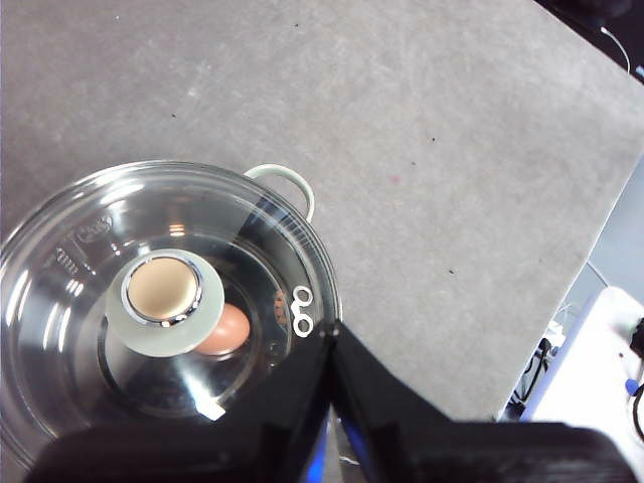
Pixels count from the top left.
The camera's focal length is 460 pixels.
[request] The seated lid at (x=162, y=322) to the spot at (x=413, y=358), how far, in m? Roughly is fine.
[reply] I get 0.30 m.
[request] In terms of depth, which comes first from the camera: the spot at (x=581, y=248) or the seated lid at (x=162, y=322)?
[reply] The seated lid at (x=162, y=322).
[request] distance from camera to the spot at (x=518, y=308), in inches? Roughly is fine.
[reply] Somewhere near 21 in.
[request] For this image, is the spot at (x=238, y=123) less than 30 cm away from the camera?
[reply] no
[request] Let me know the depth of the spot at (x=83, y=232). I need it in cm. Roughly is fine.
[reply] 34 cm from the camera.
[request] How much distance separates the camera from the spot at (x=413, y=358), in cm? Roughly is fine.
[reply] The camera is 49 cm from the spot at (x=413, y=358).
